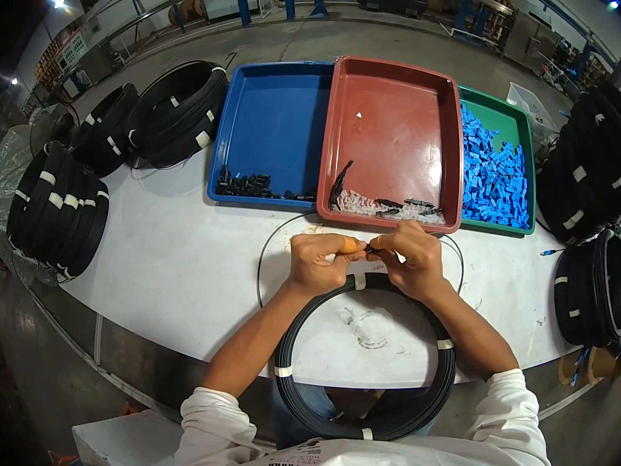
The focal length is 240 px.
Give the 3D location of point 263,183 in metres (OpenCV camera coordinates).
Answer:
(-0.093, -0.098, 0.460)

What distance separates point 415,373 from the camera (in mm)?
319

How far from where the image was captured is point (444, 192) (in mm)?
416

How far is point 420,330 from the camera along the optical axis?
0.345 metres

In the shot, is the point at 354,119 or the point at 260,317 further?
the point at 354,119

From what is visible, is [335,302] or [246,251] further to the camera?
[246,251]

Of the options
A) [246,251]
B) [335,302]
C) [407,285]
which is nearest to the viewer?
[407,285]

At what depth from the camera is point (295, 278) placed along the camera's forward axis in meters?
0.312

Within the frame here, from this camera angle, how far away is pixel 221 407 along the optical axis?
0.238m

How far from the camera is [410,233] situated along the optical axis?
287 mm

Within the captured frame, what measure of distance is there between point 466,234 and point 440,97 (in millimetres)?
310

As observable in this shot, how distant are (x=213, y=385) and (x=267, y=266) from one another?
226 mm

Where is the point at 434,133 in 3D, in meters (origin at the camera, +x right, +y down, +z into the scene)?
(0.258, -0.213, 0.424)

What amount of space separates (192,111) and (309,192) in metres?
0.305

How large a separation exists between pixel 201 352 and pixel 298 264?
25.9 cm

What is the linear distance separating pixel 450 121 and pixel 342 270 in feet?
1.263

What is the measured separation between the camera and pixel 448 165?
402 mm

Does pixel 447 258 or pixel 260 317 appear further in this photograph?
pixel 447 258

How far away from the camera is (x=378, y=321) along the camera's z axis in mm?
364

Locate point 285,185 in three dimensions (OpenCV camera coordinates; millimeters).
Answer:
(-50, -91, 457)

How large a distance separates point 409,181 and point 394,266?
216 mm

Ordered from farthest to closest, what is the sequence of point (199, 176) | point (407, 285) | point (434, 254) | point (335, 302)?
point (199, 176) > point (335, 302) > point (407, 285) > point (434, 254)

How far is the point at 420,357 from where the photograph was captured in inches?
12.93
